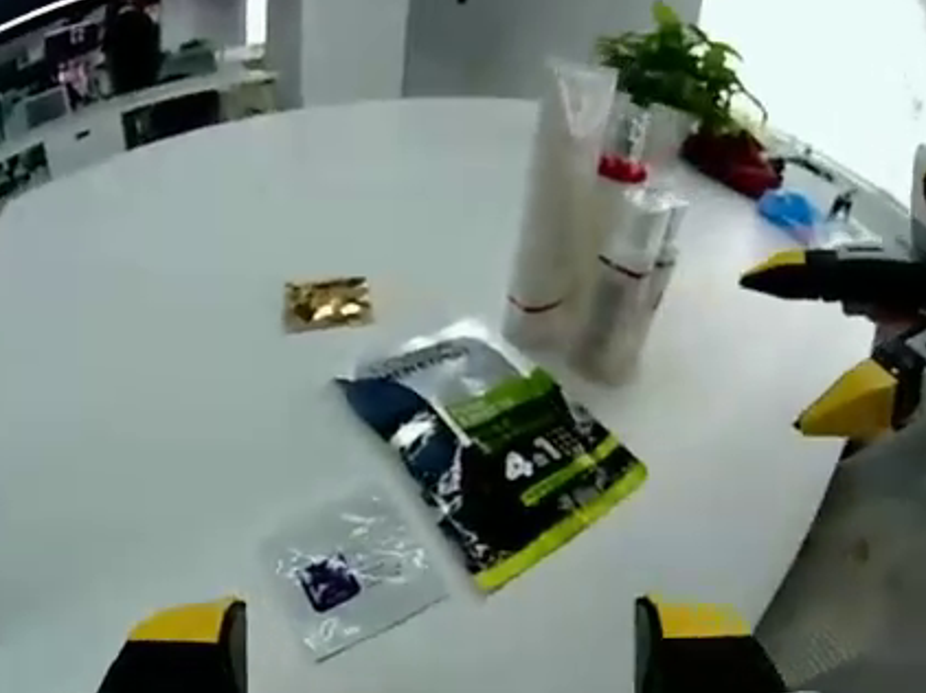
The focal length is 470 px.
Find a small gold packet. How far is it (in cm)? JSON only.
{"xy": [325, 303], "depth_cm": 32.9}
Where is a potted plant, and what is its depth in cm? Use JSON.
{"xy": [676, 73], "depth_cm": 65.0}
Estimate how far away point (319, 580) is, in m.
0.189
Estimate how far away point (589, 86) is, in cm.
19.0
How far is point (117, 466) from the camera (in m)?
0.218
